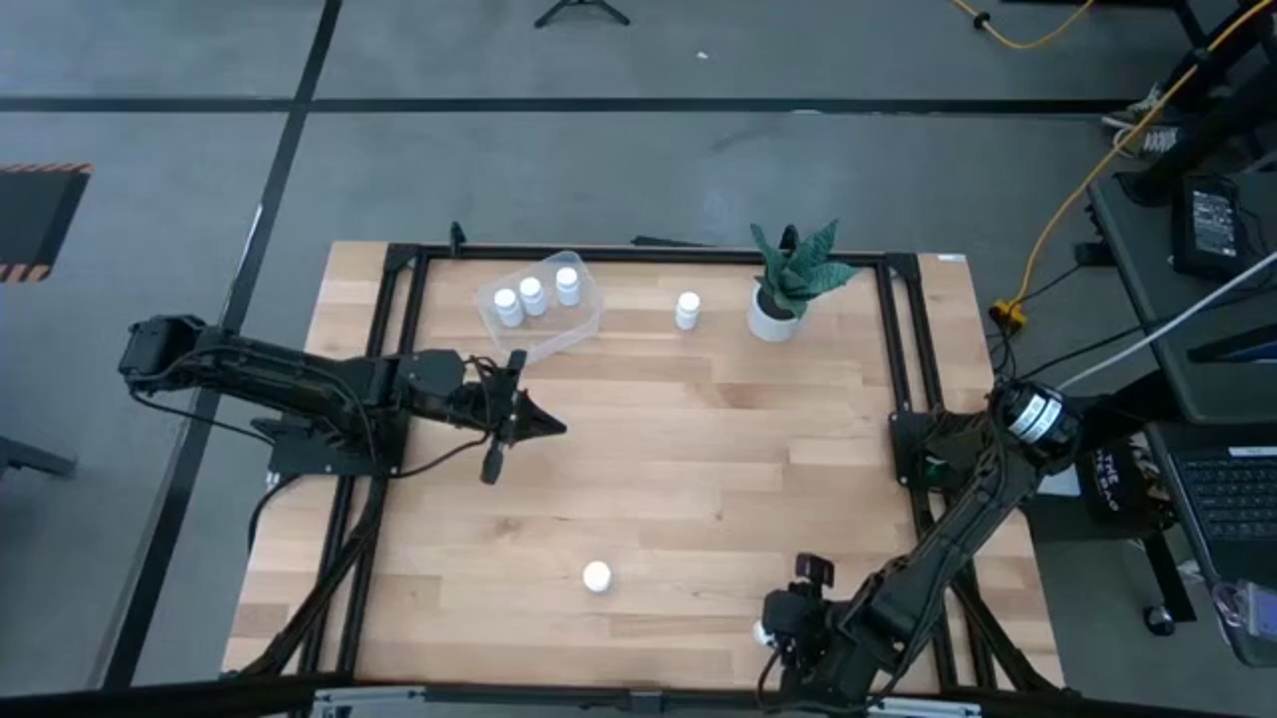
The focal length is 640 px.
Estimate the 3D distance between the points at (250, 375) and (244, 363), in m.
0.02
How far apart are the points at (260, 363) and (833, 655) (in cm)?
73.3
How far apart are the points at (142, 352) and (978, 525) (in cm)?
93.3
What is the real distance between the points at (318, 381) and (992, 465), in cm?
75.8
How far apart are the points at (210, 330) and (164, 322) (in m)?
0.07
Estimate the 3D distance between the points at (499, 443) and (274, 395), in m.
0.30
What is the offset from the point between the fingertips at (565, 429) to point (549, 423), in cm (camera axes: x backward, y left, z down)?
0.5, 2.1, -0.9
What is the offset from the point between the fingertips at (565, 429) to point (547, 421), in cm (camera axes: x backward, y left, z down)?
1.0, 2.4, -1.2
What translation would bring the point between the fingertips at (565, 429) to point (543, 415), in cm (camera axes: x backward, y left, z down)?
1.4, 2.8, -2.1
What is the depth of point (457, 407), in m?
0.82
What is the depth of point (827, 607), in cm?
77.2
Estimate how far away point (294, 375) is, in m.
0.76
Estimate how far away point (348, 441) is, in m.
0.91
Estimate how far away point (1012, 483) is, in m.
0.62
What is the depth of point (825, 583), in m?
0.84
